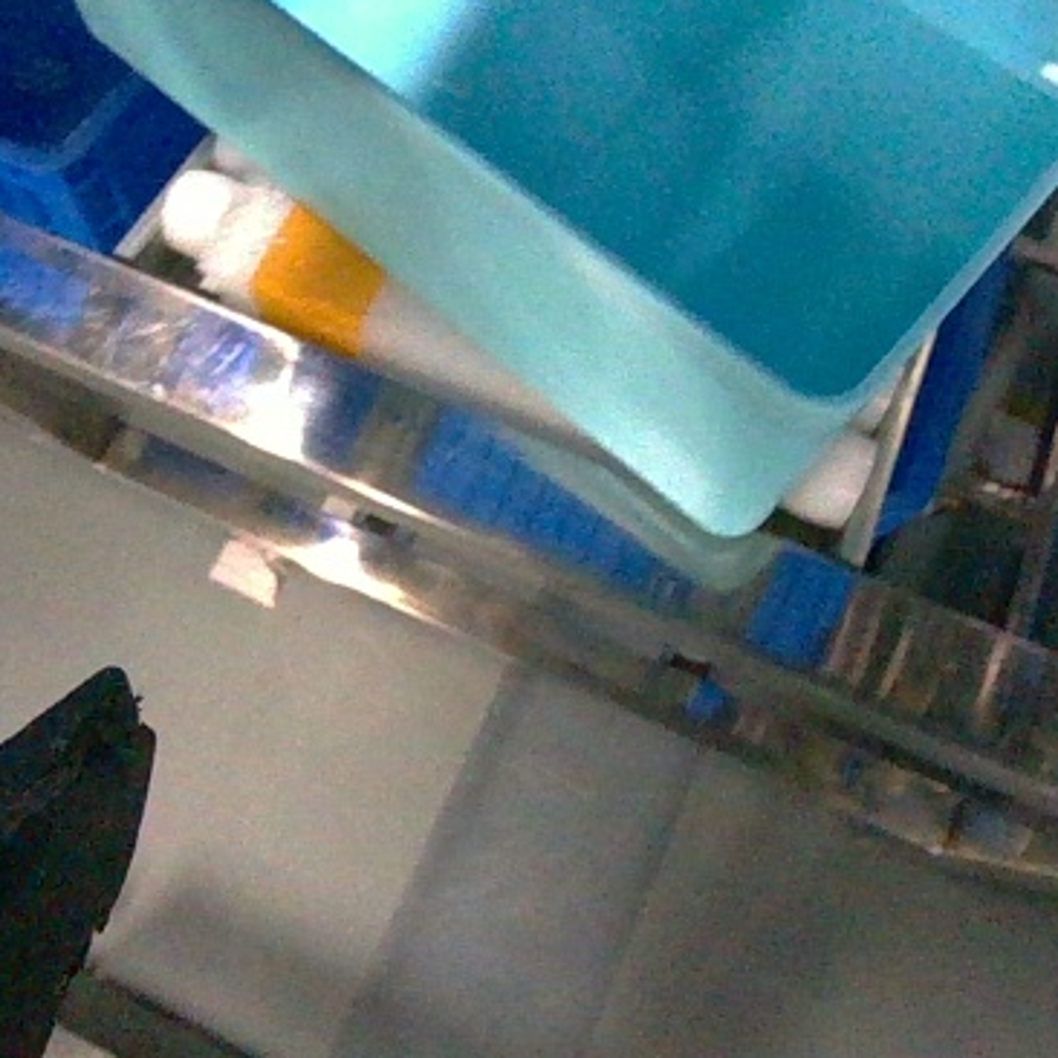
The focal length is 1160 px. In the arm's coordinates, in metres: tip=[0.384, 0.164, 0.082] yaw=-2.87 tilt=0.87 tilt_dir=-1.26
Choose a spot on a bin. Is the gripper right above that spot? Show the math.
Bin: at (672, 50)
Where the gripper would land: (586, 846)
Gap right in the image ~ 0.030 m
Gap up in the image ~ 0.273 m
Image right, in the arm's axes = (cos(yaw), sin(yaw)) = (cos(-2.87), sin(-2.87)) = (-0.963, -0.268)
Image up, in the arm's axes = (-sin(yaw), cos(yaw)) = (0.268, -0.963)
Move = gap right * image right + gap up * image up = 0.030 * (-0.963, -0.268) + 0.273 * (0.268, -0.963) = (0.044, -0.271) m
Target = tip + move = (0.384, 0.164) + (0.044, -0.271) = (0.428, -0.107) m
Distance to move = sqrt(0.044**2 + (-0.271)**2) = 0.275 m
Lined up (within 0.02 m)? 0.275 >= 0.02, so no
